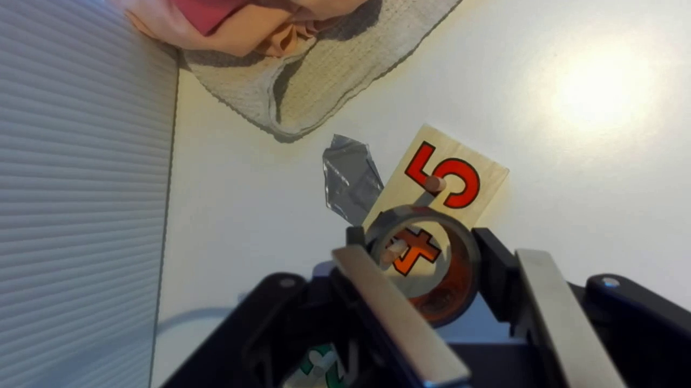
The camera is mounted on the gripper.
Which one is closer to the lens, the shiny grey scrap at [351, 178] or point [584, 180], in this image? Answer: point [584, 180]
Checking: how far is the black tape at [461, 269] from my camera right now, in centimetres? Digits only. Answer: 16.4
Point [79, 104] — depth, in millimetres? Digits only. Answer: 219
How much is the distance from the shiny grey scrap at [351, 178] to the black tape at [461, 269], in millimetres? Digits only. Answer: 104
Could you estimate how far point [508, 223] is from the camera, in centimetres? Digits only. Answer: 22.2
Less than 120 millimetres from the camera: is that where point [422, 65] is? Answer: No
